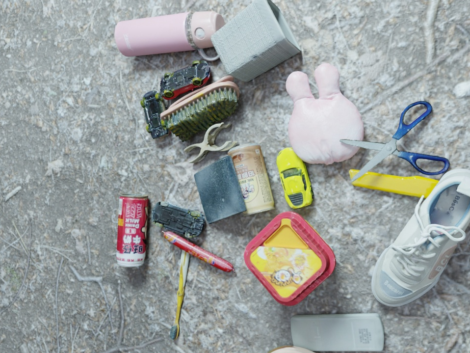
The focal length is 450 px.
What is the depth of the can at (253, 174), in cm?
76.6
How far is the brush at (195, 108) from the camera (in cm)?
79.9
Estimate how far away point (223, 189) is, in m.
0.770
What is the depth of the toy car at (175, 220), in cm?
82.8
